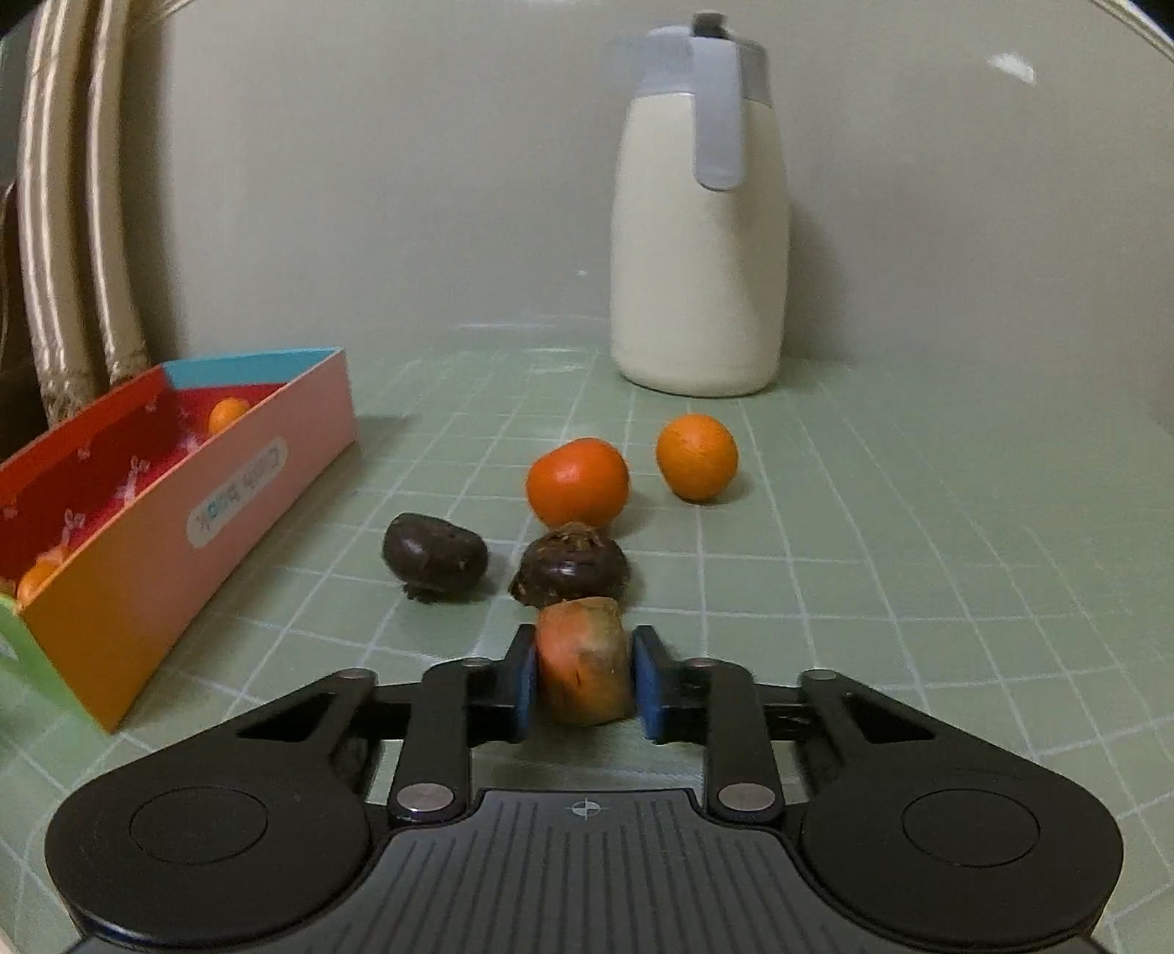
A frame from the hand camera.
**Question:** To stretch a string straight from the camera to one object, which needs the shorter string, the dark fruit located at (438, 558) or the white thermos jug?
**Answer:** The dark fruit

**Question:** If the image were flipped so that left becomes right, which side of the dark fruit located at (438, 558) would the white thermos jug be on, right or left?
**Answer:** Left

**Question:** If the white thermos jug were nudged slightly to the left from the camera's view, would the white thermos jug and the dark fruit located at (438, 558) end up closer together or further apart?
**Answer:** Closer together

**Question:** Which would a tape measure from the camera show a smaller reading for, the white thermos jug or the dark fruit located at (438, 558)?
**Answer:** The dark fruit

